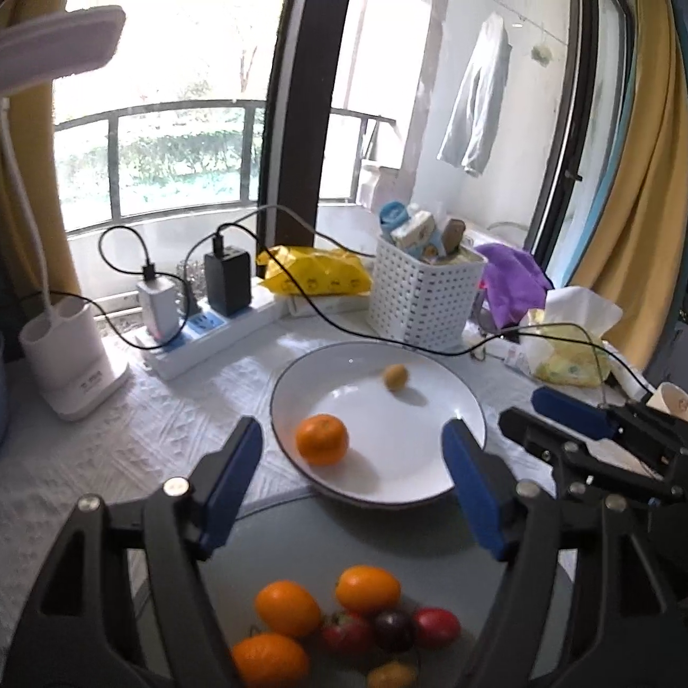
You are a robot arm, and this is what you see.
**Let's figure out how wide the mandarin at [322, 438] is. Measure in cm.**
My estimate is 3.8 cm.

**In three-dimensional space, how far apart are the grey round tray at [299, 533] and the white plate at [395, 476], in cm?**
Best guess: 8.3 cm.

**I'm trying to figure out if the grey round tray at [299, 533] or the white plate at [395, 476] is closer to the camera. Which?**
I'd say the grey round tray.

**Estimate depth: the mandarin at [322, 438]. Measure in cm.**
I'd estimate 21.4 cm.

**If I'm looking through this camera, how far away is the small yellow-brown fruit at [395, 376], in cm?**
It's 30.2 cm away.

